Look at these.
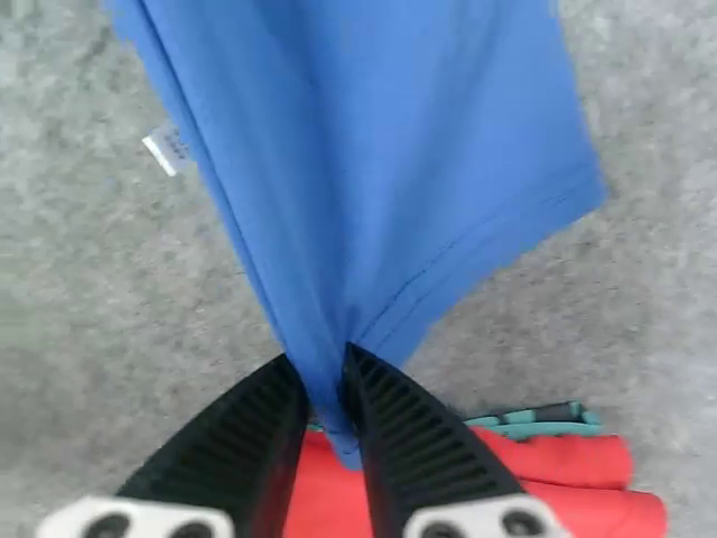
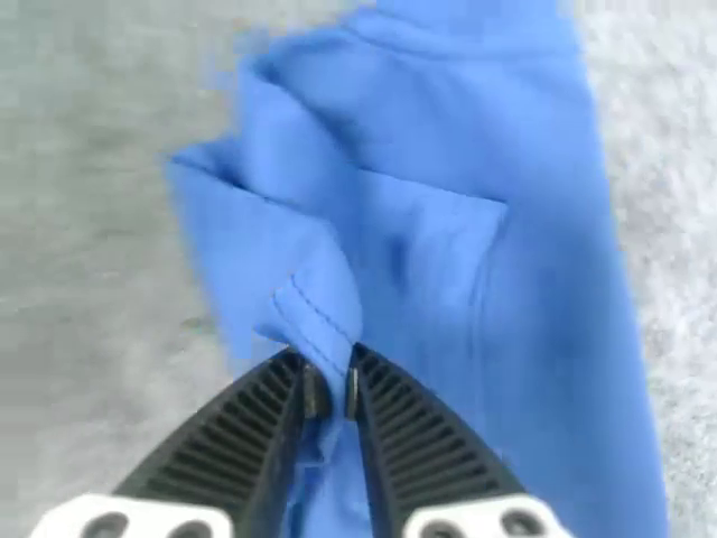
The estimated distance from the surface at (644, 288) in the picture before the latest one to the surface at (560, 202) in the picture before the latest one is 7 cm.
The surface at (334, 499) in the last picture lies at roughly 15 cm from the camera.
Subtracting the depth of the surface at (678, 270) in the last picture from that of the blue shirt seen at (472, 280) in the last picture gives -3 cm.
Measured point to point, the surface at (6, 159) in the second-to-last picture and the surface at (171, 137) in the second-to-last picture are 6 cm apart.
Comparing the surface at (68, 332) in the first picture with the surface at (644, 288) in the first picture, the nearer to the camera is the surface at (68, 332) in the first picture.
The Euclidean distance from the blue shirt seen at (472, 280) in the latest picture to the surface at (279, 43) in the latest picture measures 9 cm.
